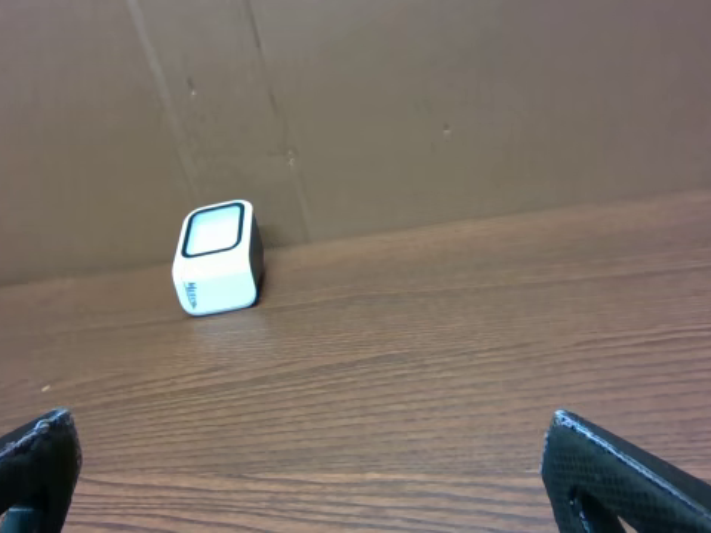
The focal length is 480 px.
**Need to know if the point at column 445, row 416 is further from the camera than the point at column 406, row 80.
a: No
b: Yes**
a

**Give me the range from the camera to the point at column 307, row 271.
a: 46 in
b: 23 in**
b

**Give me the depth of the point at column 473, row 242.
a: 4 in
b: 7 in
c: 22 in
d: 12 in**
c

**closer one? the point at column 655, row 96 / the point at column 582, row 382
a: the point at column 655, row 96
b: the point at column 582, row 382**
b

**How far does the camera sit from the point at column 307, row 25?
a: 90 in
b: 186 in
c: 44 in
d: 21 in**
d

